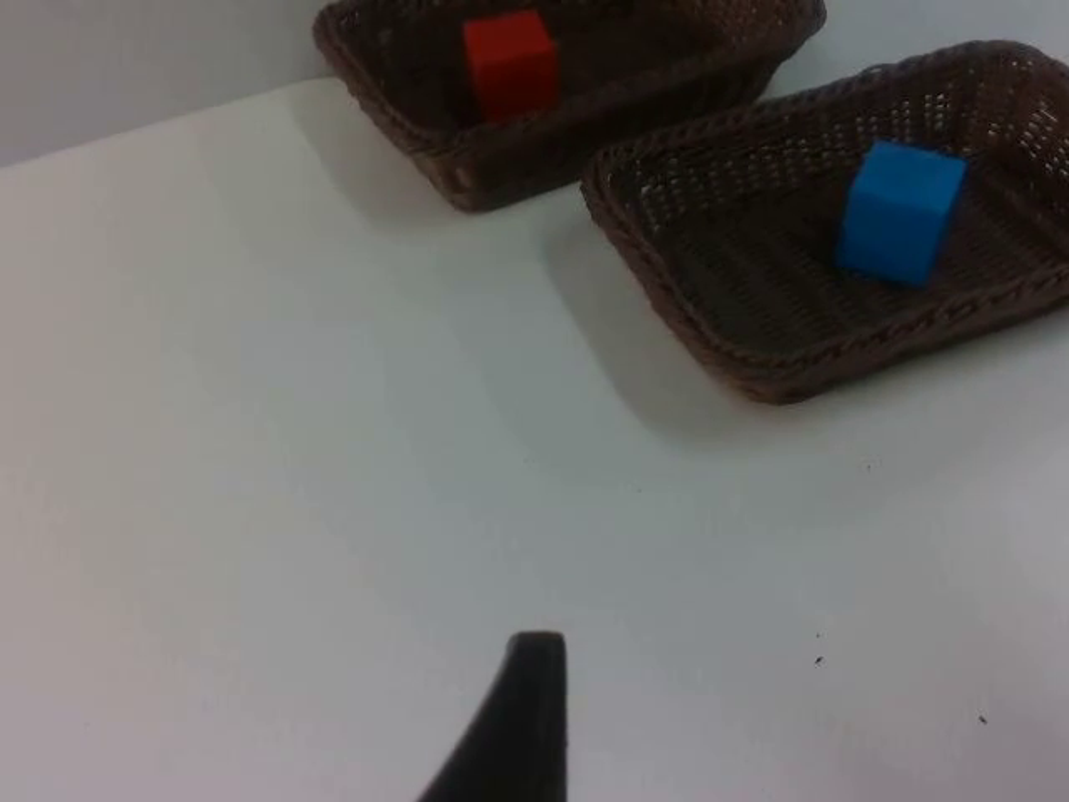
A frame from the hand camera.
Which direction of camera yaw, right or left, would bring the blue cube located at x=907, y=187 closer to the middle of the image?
right
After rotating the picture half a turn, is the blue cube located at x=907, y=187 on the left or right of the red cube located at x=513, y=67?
left
